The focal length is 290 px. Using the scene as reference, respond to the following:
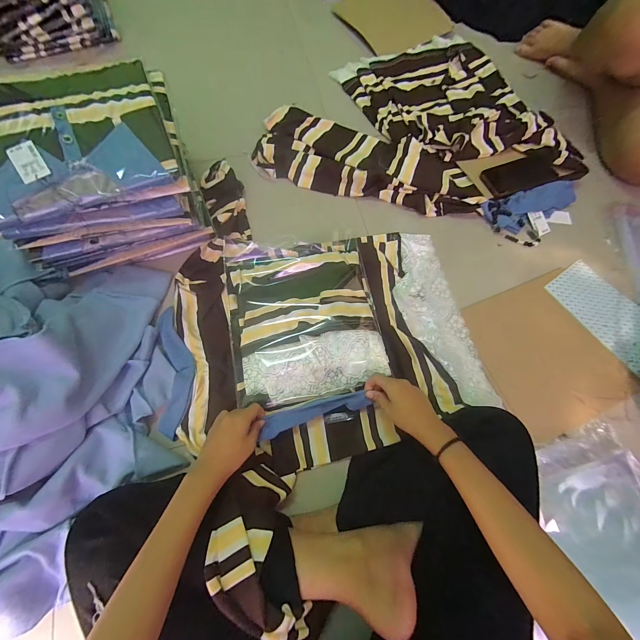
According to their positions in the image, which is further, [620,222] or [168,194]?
[620,222]

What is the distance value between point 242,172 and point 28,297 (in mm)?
450

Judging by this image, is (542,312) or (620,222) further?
(620,222)

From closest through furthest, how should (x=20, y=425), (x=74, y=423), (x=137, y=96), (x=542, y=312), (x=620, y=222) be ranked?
1. (x=20, y=425)
2. (x=74, y=423)
3. (x=137, y=96)
4. (x=542, y=312)
5. (x=620, y=222)

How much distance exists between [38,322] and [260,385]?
1.102 ft

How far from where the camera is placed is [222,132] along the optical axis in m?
0.687

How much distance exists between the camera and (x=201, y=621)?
333 mm

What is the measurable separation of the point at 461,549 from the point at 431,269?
456 mm

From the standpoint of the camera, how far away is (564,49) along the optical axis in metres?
0.748

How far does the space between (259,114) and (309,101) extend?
0.132m

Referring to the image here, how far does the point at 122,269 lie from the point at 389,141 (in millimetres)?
651

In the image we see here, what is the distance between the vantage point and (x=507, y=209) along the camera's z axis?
61.1 centimetres

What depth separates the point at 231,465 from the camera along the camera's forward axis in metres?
0.365

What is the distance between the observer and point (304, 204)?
63.0cm

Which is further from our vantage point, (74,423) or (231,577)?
(74,423)

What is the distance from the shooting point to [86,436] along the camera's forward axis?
41.5cm

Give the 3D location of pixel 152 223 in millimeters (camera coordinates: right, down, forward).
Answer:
(-274, -157, 468)

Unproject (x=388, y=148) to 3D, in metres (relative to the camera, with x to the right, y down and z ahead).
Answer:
(0.160, -0.403, 0.670)

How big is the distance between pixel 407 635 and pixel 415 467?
18.5 cm

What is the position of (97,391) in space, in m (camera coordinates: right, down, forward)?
(-0.335, 0.108, 0.430)

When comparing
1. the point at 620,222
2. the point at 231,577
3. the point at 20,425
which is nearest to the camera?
the point at 231,577

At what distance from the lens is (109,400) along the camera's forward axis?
0.444m

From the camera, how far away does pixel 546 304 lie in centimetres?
55.9
